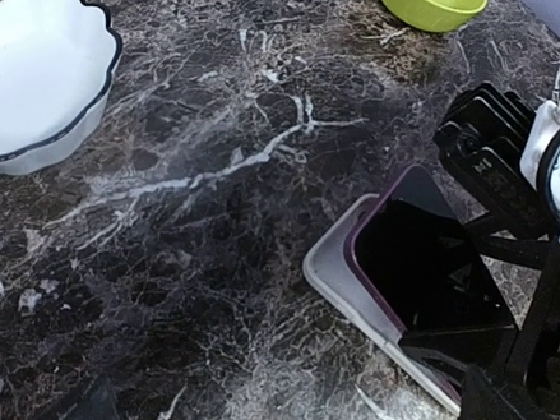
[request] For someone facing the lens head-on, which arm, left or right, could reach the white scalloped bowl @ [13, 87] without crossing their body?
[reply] Right
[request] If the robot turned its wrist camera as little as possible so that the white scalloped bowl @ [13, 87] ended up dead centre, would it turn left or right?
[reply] Left
